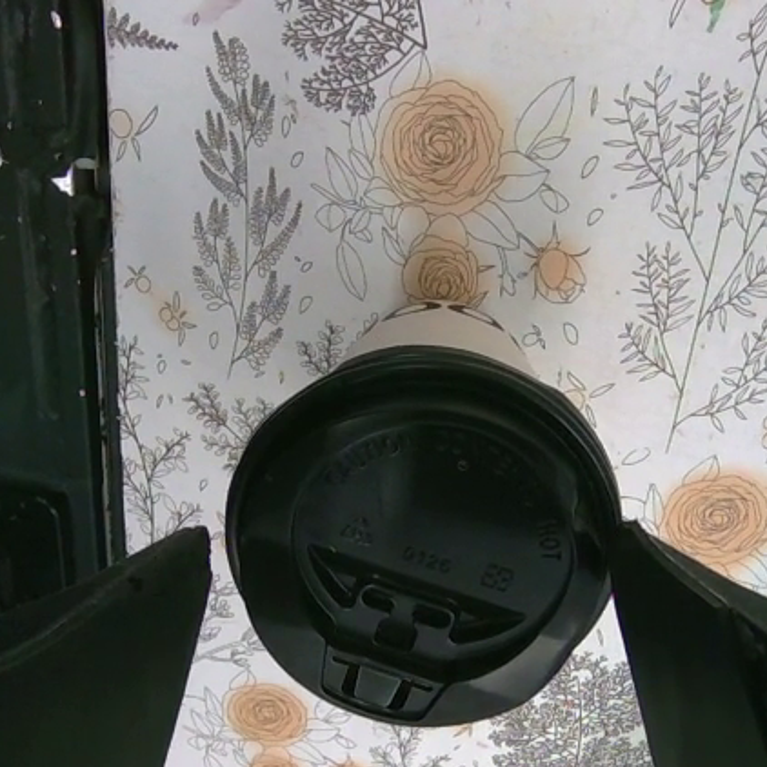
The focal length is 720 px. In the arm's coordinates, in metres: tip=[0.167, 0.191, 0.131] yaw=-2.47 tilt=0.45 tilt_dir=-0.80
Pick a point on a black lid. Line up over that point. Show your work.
Black lid: pixel (424, 508)
Going straight down, the gripper lands at: (408, 532)
Gap right in the picture ≈ 0.004 m
Gap up in the picture ≈ 0.006 m
Picture right, in the arm's axes = (cos(yaw), sin(yaw)) = (cos(-2.47), sin(-2.47)) = (-0.783, -0.622)
Picture up, in the arm's axes = (-sin(yaw), cos(yaw)) = (0.622, -0.783)
Move = gap right × picture right + gap up × picture up = 0.004 × (-0.783, -0.622) + 0.006 × (0.622, -0.783) = (0.001, -0.007) m
Target = tip + move = (0.167, 0.191) + (0.001, -0.007) = (0.168, 0.184) m
Length of the move = √(0.001² + (-0.007)²) = 0.007 m
Lined up before moving (within 0.02 m)? 0.007 < 0.02, so yes
